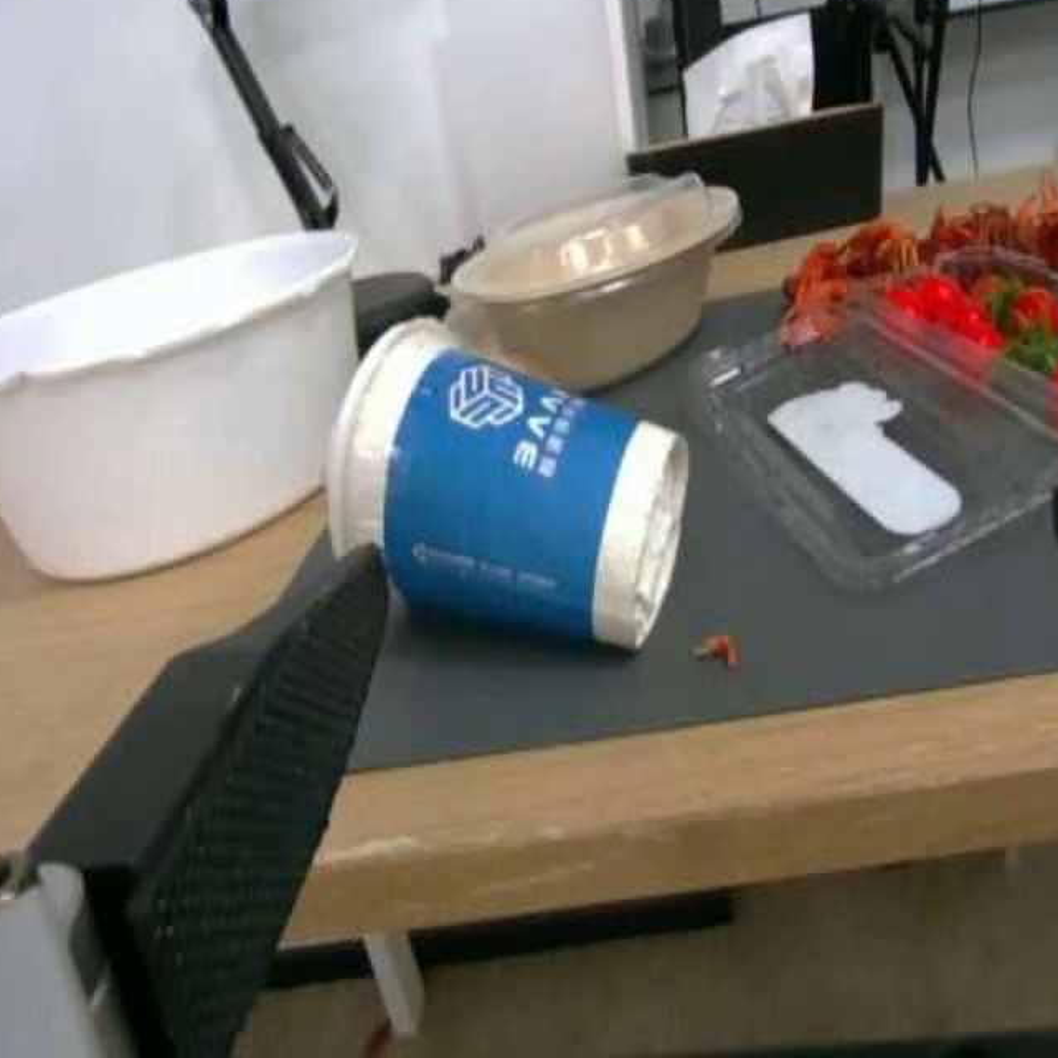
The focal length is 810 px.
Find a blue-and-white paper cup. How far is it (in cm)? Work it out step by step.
Location: (519, 497)
Opposite edges: (335, 421), (670, 578)
Size in the image = √((670 − 335)² + (578 − 421)²) = 370 px
Actual size ≈ 13.0 cm
Depth = focal length × actual size ÷ size in the image = 810 × 13.0 ÷ 370 = 28.5 cm
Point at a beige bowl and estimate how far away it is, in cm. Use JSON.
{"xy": [599, 284], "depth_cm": 44.8}
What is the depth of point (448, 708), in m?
0.29
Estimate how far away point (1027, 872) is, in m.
1.12
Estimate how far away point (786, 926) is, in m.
1.12
